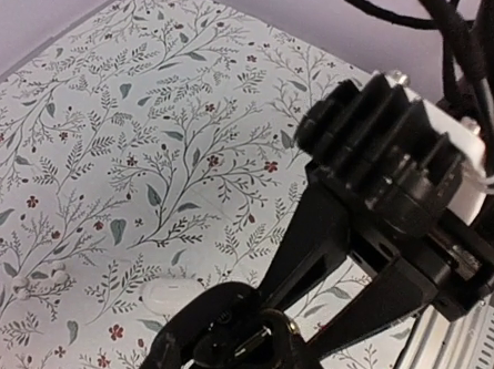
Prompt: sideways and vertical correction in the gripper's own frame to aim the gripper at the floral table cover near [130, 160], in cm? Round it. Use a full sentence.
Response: To center the floral table cover near [130, 160] on the tool axis, the gripper moves 13 centimetres to the left and 12 centimetres down.

